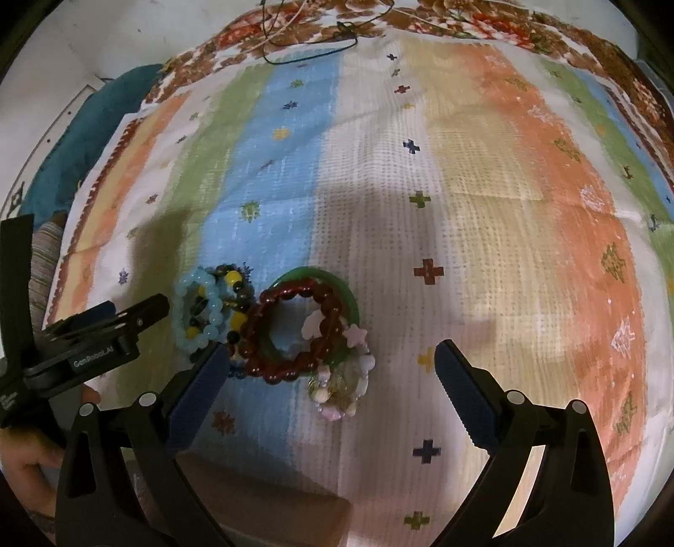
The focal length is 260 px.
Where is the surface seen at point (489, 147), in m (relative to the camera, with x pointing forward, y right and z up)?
(0.189, 0.142, 0.118)

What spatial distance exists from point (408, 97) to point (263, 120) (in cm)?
17.7

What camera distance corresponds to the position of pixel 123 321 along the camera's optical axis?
0.109m

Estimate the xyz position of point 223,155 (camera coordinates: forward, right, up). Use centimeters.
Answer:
(26.5, -13.5, 14.3)

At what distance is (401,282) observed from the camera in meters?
0.165

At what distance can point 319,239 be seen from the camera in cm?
19.1

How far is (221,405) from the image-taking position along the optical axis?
0.162m

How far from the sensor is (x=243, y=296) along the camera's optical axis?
7.15 inches

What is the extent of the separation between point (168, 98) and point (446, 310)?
2.442ft

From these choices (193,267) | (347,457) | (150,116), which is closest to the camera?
(347,457)

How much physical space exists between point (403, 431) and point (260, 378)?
0.330ft

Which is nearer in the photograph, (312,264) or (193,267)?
(312,264)

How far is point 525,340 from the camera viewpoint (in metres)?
0.133

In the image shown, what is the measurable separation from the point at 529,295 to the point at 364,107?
0.803 ft

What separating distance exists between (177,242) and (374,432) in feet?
0.807

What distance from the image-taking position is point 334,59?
307mm

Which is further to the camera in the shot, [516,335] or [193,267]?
[193,267]

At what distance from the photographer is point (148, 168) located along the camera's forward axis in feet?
1.025

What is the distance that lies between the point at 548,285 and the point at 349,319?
0.146 m

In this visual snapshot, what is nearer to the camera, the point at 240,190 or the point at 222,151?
the point at 240,190

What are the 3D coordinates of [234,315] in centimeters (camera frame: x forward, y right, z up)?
(17.3, -7.2, -2.9)

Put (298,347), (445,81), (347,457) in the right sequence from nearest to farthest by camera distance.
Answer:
(347,457) → (298,347) → (445,81)

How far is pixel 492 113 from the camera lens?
207 mm
